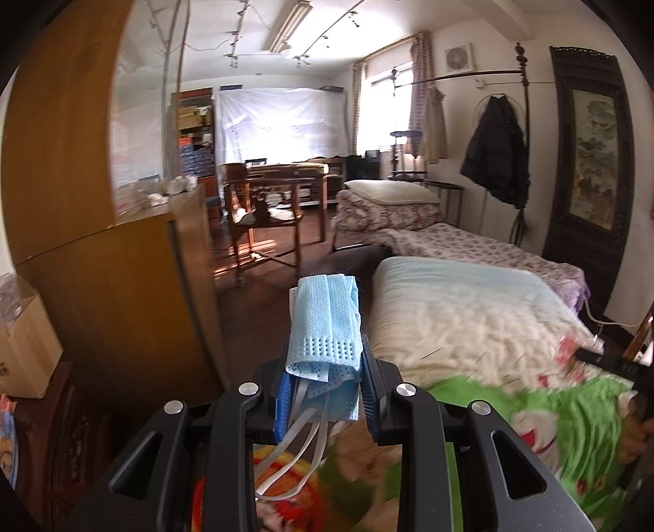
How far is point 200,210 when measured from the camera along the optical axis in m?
1.058

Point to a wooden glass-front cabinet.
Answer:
(123, 287)

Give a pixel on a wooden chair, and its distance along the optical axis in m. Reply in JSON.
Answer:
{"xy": [262, 221], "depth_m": 1.439}

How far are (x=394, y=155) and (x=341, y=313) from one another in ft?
8.836

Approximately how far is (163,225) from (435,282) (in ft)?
2.014

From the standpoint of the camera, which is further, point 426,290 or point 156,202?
point 156,202

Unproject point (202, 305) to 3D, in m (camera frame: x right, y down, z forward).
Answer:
(-0.384, 0.084, 0.697)

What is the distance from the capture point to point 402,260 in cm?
65.9

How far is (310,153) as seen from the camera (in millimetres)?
3360

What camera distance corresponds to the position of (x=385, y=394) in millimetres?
75

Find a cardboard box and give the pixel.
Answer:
(29, 348)

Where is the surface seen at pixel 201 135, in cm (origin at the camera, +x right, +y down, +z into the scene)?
(-180.6, -202.4, 282.3)

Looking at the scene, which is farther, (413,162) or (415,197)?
(413,162)

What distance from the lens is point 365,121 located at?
3018mm

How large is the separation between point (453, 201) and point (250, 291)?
184.7cm

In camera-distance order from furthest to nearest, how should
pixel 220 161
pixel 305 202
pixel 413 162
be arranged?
pixel 305 202, pixel 220 161, pixel 413 162

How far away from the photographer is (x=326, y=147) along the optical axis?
3.427 meters

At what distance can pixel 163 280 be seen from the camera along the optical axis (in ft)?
1.586

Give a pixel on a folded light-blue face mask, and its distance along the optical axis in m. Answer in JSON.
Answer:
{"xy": [323, 323], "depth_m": 0.103}

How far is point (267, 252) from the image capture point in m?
2.186

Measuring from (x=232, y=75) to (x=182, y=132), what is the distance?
1.095m
